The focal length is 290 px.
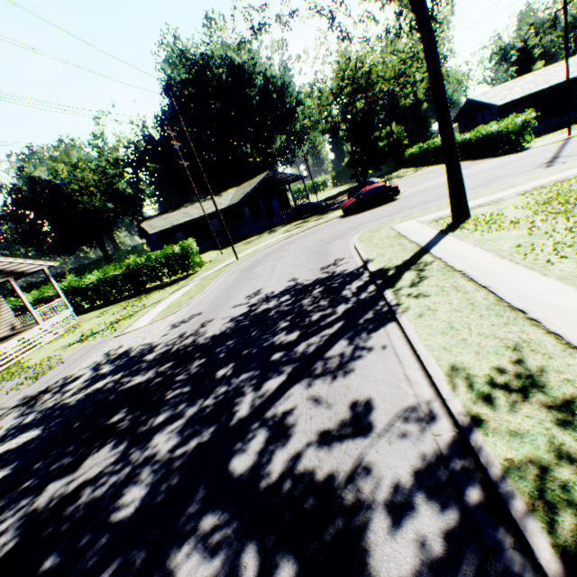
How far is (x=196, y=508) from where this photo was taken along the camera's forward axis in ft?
13.7

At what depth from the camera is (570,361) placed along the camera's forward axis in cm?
421

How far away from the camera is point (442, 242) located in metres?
10.6

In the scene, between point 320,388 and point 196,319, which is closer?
point 320,388

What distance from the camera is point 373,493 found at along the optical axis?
356cm

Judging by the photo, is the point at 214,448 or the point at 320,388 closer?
the point at 214,448

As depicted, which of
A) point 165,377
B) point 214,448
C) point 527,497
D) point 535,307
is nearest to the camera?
point 527,497

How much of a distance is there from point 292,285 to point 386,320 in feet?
18.6

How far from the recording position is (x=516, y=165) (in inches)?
792

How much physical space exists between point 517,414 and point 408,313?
10.9ft

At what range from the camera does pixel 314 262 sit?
14.5 metres

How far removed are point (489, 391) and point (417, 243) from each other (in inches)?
325

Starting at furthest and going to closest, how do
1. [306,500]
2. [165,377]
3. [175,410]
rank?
[165,377] > [175,410] > [306,500]

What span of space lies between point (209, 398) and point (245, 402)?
42.4 inches

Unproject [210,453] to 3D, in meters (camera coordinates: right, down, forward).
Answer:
(-1.37, 2.89, 5.07)

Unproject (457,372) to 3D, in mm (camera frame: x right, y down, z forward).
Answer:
(2767, 1380, 4723)

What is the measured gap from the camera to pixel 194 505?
13.9 feet

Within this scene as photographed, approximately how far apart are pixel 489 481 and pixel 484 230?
9865 mm

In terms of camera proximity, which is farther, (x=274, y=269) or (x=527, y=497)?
(x=274, y=269)

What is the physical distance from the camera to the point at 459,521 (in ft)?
9.94

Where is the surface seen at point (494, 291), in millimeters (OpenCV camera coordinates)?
(4669, 72, 6539)

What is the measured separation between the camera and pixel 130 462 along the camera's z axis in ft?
18.1

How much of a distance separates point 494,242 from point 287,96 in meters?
58.3
